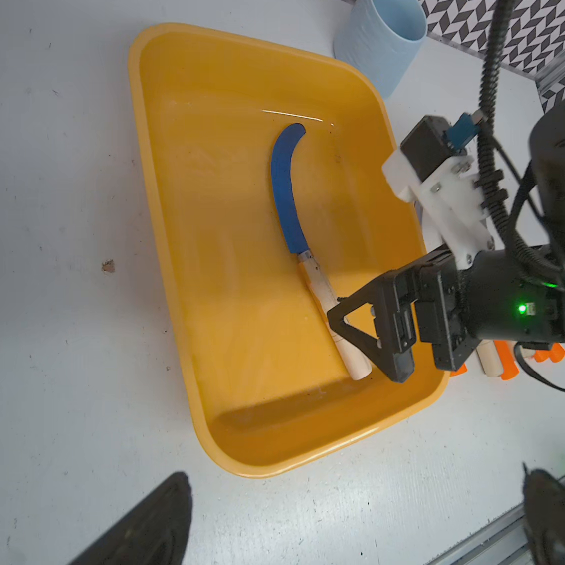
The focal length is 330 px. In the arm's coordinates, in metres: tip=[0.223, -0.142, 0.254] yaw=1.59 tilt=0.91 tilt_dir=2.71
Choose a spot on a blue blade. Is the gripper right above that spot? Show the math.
Blue blade: at (287, 141)
Going straight down, the gripper lands at: (200, 425)
Offset right in the image ≈ 0.056 m
Offset up in the image ≈ 0.278 m
Image right, in the arm's axes = (cos(yaw), sin(yaw)) = (cos(1.59), sin(1.59)) = (-0.019, 1.000)
Image up, in the arm's axes = (-sin(yaw), cos(yaw)) = (-1.000, -0.019)
Move = offset right × image right + offset up × image up = 0.056 × (-0.019, 1.000) + 0.278 × (-1.000, -0.019) = (-0.279, 0.051) m
Target = tip + move = (0.223, -0.142) + (-0.279, 0.051) = (-0.056, -0.091) m
Length of the move = √((-0.279)² + 0.051²) = 0.284 m
Lined up (within 0.02 m)? 0.284 ≥ 0.02, so no
